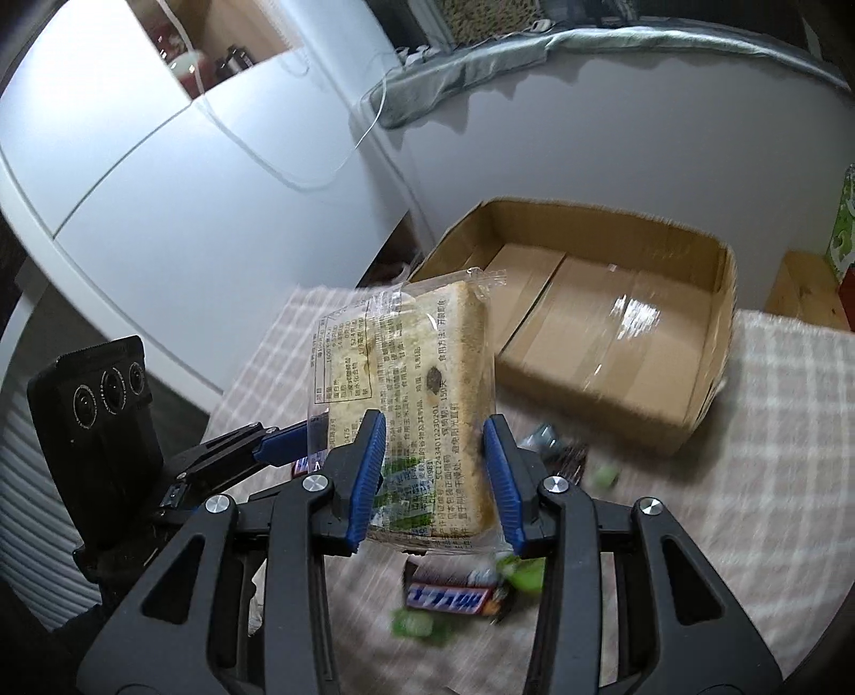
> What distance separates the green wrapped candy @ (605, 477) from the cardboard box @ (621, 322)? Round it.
13 centimetres
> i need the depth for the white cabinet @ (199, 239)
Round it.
41 centimetres
